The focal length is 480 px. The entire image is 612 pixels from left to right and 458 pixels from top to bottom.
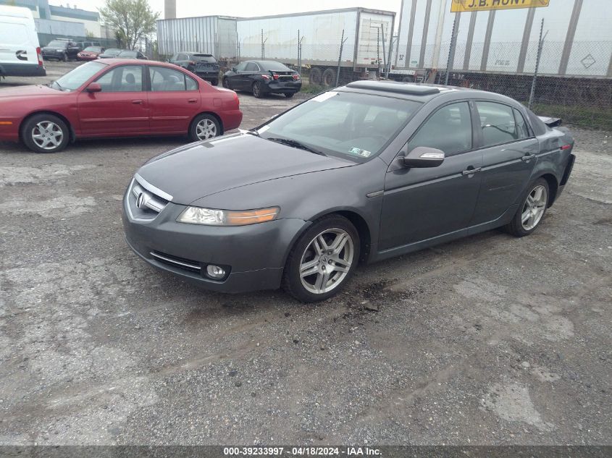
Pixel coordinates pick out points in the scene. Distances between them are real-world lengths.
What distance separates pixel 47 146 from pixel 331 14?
1711 centimetres

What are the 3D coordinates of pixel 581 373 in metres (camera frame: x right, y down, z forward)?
(1.73, 0.91, 3.00)

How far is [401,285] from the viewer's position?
402 centimetres

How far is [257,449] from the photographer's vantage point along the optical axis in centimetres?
228

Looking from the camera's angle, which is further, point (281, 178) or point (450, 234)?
point (450, 234)

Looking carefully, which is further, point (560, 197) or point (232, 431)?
point (560, 197)

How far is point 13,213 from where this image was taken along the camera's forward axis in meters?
4.97

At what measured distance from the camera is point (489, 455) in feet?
7.66

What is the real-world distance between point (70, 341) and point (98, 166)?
473 cm

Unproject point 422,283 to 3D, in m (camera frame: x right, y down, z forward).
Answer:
(0.99, 0.47, 4.07)

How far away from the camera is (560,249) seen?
502cm

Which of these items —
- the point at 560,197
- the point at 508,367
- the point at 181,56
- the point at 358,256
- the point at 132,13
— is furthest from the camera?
the point at 132,13

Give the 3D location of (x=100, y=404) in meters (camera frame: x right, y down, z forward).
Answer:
(-1.08, 0.92, 2.50)

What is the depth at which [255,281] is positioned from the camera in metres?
3.26

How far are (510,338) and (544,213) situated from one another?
2.65m

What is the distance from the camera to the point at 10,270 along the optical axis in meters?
3.78

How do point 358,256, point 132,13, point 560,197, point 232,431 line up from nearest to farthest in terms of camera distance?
point 232,431, point 358,256, point 560,197, point 132,13

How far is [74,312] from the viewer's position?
3.29 m

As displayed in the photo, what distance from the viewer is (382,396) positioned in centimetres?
269

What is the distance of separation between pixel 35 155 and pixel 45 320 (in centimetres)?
519

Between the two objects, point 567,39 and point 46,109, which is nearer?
point 46,109

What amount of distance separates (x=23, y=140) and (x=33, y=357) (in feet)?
18.6

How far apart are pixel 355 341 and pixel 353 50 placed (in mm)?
19874
